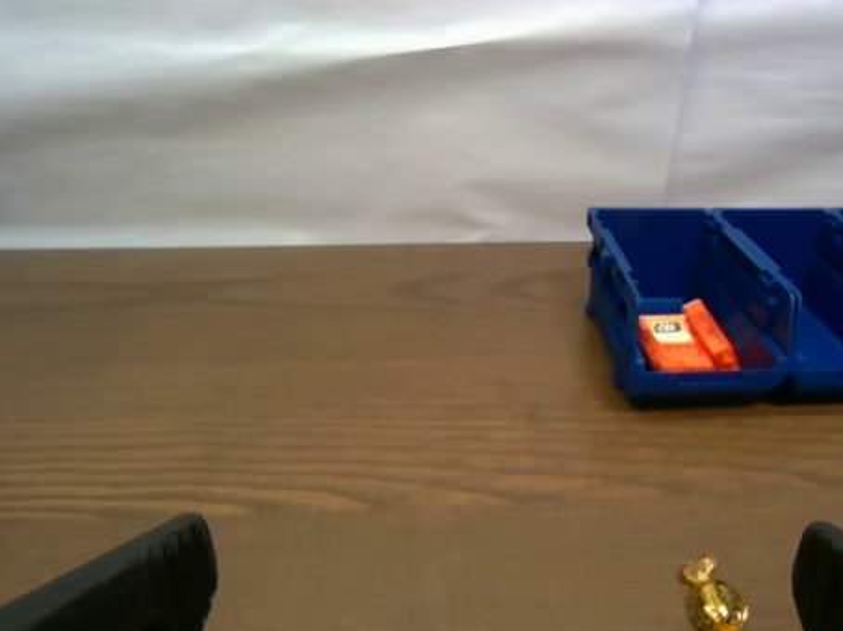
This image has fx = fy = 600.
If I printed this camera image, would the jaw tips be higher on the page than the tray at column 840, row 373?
No.

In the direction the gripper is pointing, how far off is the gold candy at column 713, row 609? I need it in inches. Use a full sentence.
The gold candy at column 713, row 609 lies ahead of the gripper tips, along the gripper axis, by 4.5 in.

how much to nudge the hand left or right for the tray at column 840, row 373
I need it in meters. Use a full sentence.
I need to move sideways to line up with the tray at column 840, row 373, and the move is 0.200 m right.

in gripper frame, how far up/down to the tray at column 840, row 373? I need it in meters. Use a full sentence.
The up/down offset of the tray at column 840, row 373 from the tool axis, in the end effector's frame, is 0.114 m down.

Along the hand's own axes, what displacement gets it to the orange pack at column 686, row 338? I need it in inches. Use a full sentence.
The fingertips will meet the orange pack at column 686, row 338 after a gripper-frame move of 4.3 in right, 4.2 in down and 11.6 in forward.

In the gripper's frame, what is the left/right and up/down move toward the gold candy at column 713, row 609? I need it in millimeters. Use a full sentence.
The alignment correction needed for the gold candy at column 713, row 609 in the tool frame is 89 mm right and 147 mm down.

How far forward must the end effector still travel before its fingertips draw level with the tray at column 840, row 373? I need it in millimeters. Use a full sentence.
Along where the gripper points, the separation between its tips and the tray at column 840, row 373 is 266 mm.

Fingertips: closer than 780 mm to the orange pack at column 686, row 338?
Yes.

